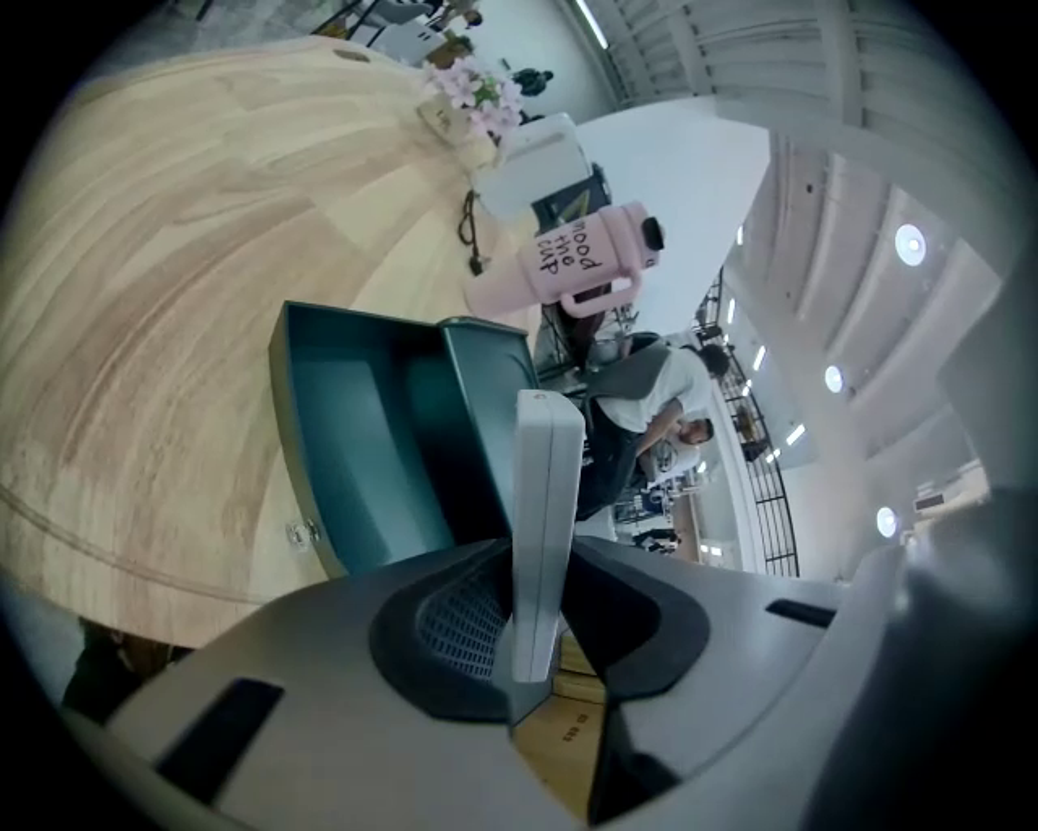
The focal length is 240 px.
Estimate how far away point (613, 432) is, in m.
1.024
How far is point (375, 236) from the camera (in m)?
0.206
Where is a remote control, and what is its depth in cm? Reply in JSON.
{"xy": [549, 486], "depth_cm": 7.4}
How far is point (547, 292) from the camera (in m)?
0.305
